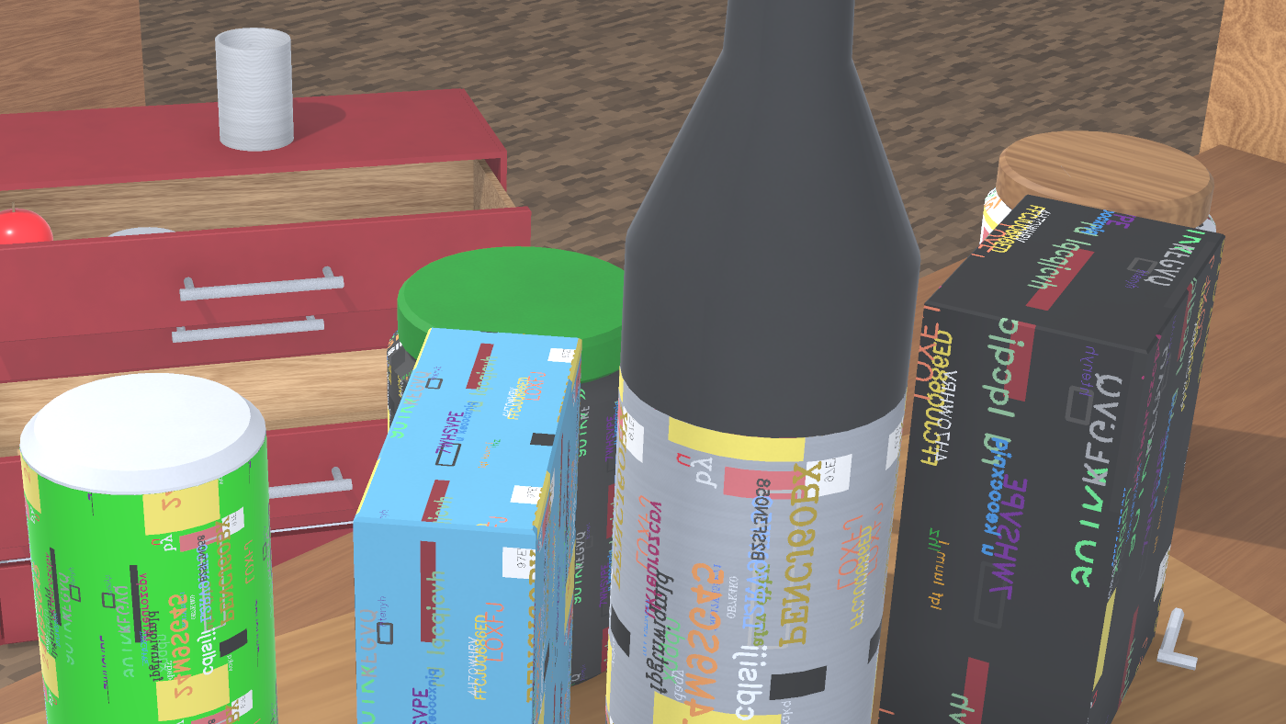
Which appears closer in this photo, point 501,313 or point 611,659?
point 611,659

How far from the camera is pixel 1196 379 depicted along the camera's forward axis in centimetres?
67.1

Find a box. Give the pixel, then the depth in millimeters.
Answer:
(1045, 467), 603 millimeters

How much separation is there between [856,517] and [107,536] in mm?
197

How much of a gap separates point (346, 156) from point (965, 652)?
152.5 centimetres

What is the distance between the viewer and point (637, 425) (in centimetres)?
54.1

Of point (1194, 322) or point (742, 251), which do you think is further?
point (1194, 322)

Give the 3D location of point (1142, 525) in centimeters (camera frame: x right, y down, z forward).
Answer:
(15.2, 5.0, 63.8)

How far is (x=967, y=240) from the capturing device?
3.306 metres

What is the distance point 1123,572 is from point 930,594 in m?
0.058

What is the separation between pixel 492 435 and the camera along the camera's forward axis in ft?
1.503

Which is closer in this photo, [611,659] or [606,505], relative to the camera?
[611,659]

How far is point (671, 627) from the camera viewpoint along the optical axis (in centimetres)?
55.4

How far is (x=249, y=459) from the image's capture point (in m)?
0.568

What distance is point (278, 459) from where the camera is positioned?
6.590 feet

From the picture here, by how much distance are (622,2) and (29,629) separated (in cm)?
253.6

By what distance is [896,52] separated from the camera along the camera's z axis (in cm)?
417.8

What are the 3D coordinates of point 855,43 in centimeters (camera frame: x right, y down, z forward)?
(42.8, -64.1, 422.2)
